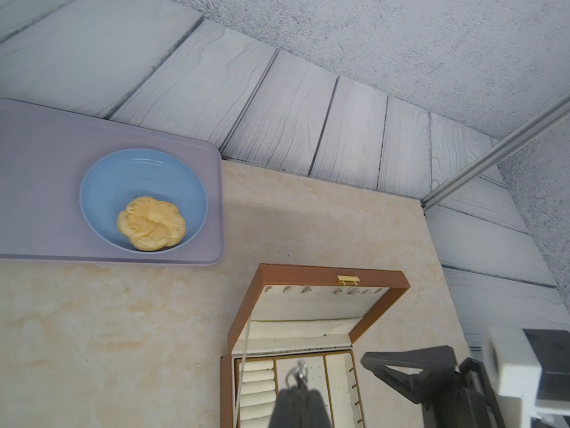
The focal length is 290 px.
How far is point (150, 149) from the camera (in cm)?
53.8
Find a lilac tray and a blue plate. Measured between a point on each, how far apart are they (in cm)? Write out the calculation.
Lilac tray: at (23, 184), depth ≈ 44.2 cm
Blue plate: at (143, 177), depth ≈ 52.9 cm
Offset across the image ≈ 14.3 cm
Depth offset = 52.9 - 44.2 = 8.7 cm
Distance = √(offset across the image² + depth offset²) = √(14.3² + 8.7²) = 16.7 cm
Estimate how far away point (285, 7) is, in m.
0.45
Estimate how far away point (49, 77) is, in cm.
44.7
